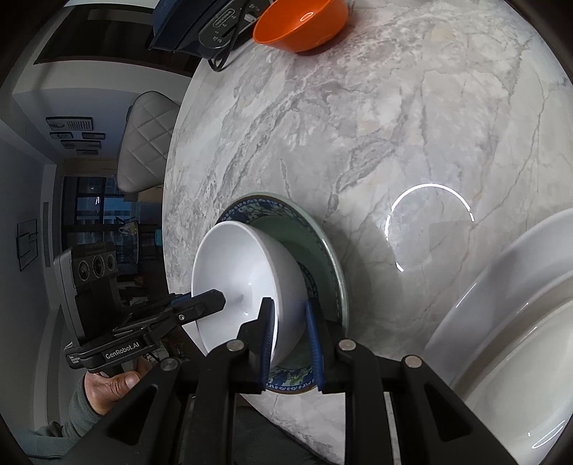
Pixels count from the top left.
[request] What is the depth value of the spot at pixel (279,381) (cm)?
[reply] Approximately 14.2 centimetres.
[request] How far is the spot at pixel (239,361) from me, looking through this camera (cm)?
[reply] It's roughly 7.2 centimetres from the lens.
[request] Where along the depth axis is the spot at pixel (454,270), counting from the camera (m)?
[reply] I'd say 0.102 metres.
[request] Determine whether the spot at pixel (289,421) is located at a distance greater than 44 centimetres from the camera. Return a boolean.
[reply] false
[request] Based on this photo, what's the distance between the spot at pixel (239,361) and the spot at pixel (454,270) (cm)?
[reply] Looks like 12.3 centimetres.
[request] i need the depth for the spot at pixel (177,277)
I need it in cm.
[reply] The spot at pixel (177,277) sits about 39.9 centimetres away.
